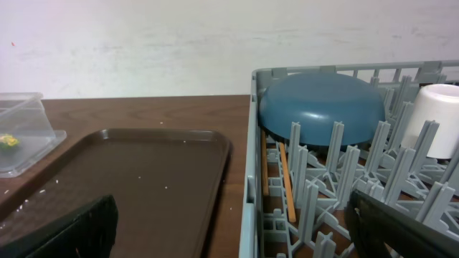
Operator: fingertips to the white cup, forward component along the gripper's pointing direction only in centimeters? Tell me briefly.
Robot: Roughly 21.3 cm ahead of the tips.
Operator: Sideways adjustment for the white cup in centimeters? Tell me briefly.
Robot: Maybe 26.7 cm right.
